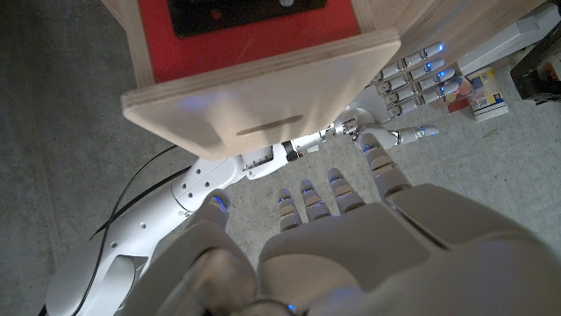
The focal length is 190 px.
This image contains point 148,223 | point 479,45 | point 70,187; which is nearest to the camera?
point 148,223

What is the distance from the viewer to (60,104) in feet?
2.67

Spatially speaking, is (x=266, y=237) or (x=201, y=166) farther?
(x=266, y=237)

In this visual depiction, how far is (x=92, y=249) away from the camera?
1.120 feet

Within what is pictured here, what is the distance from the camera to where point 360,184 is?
86.6 cm

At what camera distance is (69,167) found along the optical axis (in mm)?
793

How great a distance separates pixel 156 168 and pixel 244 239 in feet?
1.50

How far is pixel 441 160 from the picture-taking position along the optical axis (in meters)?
0.92

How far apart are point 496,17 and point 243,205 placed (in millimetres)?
834

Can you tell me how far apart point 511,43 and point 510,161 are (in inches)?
29.26

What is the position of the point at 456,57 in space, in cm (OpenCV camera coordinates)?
(48.8, -28.2, 54.2)

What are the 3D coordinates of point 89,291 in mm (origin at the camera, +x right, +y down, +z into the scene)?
(-324, 193, 329)

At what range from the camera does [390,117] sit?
35.6 cm

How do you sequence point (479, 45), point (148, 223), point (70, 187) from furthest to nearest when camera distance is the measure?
1. point (70, 187)
2. point (479, 45)
3. point (148, 223)

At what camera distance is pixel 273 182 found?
0.83 meters

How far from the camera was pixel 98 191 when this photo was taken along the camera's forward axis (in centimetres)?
79.4

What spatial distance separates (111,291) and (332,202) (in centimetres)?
72.7

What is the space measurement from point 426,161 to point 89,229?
1474 millimetres

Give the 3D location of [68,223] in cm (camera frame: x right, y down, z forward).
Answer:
(-84.5, 20.3, 77.3)

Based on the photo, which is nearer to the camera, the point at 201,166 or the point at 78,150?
the point at 201,166

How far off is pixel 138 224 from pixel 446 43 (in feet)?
2.35

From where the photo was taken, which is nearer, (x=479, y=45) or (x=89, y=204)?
(x=479, y=45)

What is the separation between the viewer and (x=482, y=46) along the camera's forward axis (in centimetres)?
53.0
